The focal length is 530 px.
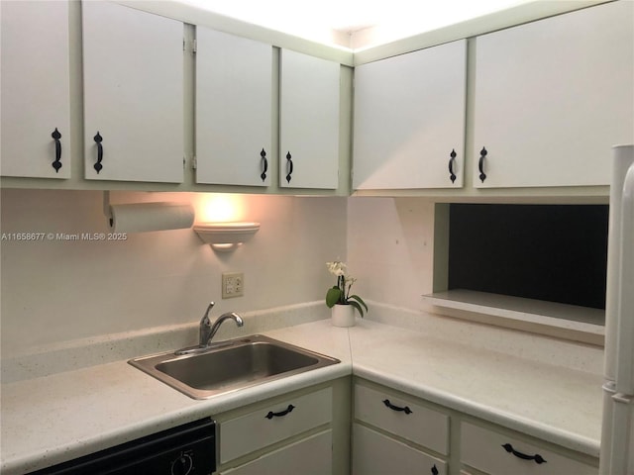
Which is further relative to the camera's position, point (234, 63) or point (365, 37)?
point (365, 37)

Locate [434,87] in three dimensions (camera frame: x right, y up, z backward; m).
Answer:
(0.44, 0.56, -1.99)

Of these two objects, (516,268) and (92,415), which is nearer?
(92,415)

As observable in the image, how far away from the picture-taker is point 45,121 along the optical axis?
4.88 ft

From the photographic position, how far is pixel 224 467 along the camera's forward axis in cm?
165

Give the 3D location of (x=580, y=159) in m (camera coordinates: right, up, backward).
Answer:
(0.80, 0.24, -1.62)

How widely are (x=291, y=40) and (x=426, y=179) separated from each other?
2.49 feet

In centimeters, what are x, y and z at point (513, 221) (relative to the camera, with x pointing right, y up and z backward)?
(81, 7, -218)

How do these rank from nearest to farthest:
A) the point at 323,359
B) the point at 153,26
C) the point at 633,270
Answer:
the point at 633,270
the point at 153,26
the point at 323,359

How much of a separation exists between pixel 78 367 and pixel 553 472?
61.0 inches

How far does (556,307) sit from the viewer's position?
80.2 inches

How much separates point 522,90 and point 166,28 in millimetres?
1182

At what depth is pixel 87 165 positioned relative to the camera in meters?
1.57

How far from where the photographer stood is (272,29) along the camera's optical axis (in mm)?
2008

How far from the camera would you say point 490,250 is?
89.5 inches

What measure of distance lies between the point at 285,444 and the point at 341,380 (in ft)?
1.02

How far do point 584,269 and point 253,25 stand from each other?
1.53 m

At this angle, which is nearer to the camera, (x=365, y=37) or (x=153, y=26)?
(x=153, y=26)

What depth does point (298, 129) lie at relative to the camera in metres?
2.12

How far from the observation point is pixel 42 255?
1768mm

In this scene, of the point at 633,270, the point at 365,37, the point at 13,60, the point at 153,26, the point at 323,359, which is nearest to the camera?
the point at 633,270

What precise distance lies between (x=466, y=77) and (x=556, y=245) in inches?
29.0

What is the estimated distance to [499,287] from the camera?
2279 millimetres
